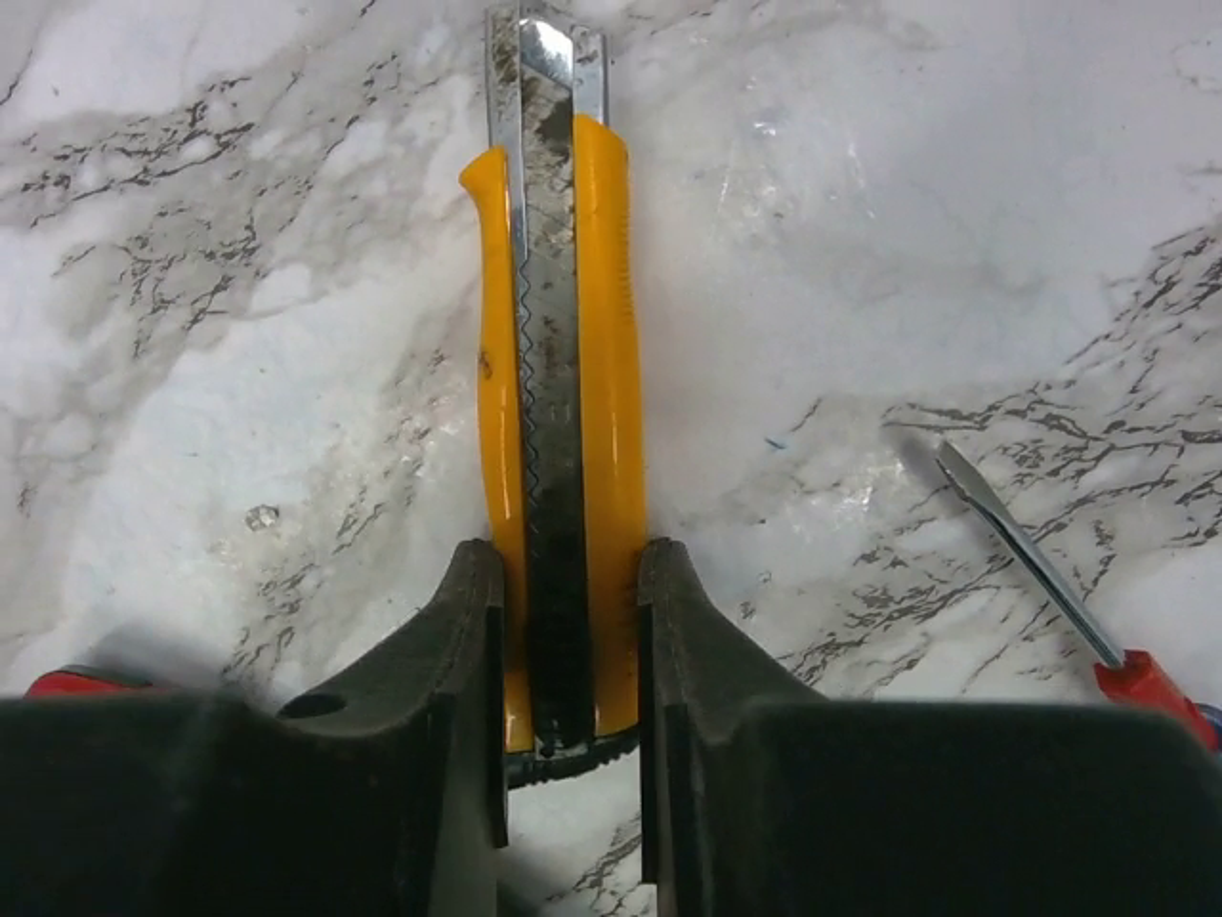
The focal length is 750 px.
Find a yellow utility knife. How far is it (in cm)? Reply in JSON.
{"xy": [611, 287], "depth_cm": 13.0}
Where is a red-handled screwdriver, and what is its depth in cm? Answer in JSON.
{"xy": [1146, 679], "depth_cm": 14.5}
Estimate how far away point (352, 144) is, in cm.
13.9
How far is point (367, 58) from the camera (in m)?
0.14
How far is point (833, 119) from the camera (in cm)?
13.7
